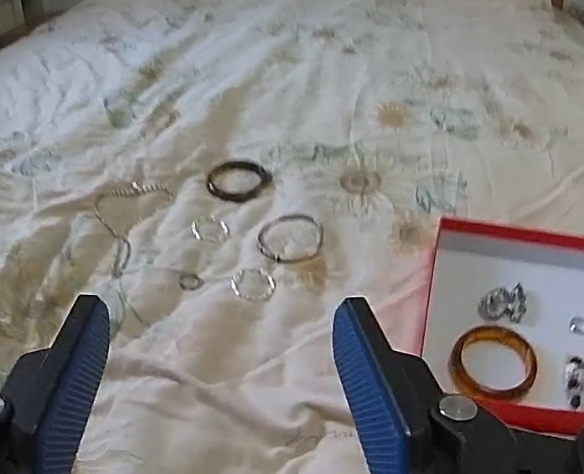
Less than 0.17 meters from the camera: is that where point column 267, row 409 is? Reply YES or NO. NO
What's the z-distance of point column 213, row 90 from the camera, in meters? 0.860 meters
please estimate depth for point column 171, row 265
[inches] 20.4 inches
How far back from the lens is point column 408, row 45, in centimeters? 106.5 centimeters
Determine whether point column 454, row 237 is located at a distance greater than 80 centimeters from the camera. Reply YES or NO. NO
